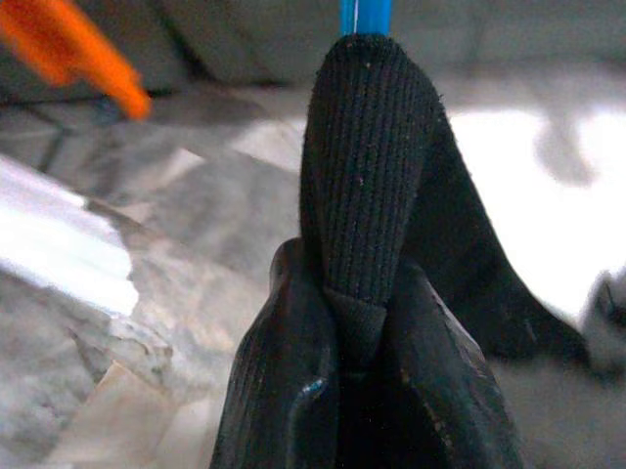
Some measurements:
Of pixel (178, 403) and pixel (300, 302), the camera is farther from pixel (178, 403).
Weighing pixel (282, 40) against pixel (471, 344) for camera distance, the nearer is pixel (471, 344).
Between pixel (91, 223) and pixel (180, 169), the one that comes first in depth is pixel (91, 223).
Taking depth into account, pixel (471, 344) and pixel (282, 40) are 942 millimetres apart.
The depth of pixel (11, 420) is 809 millimetres.
